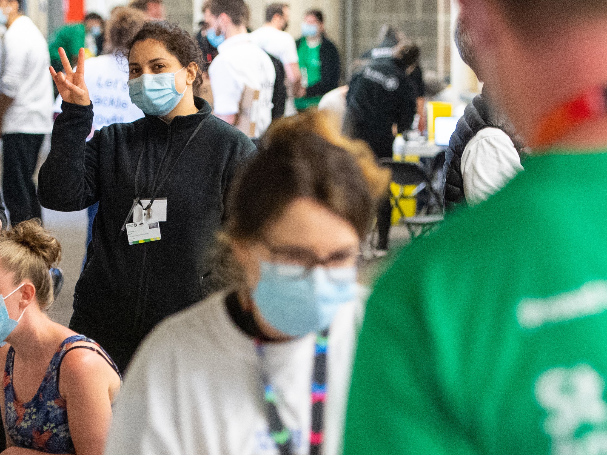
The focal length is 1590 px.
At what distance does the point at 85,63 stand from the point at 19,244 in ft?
15.3

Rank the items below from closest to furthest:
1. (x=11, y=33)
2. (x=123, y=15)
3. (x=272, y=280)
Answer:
(x=272, y=280) → (x=123, y=15) → (x=11, y=33)

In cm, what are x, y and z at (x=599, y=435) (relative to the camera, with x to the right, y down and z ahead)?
(19, 13, 103)

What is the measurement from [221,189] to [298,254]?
230 centimetres

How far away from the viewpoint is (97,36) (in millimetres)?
19384

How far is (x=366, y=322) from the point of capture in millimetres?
1073

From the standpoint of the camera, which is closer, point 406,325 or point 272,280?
point 406,325

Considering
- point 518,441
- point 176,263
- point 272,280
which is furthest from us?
point 176,263

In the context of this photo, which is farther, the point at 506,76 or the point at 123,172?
the point at 123,172

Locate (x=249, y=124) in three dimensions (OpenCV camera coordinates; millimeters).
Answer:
(-323, -613, 9593)

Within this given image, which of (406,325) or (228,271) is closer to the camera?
(406,325)

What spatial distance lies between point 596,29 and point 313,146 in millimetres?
1012

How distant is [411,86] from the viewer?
37.0ft

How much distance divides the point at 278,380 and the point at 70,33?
1217 centimetres

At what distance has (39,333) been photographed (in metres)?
3.63

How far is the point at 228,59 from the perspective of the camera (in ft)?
31.3

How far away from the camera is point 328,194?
2.04 metres

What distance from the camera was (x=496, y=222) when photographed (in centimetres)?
106

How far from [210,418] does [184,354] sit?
3.5 inches

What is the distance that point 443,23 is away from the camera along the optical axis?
56.8 feet

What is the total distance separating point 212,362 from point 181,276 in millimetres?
2292

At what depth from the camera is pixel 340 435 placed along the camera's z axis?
5.20 ft

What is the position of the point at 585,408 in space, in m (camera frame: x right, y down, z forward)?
(0.18, 0.12, 1.02)
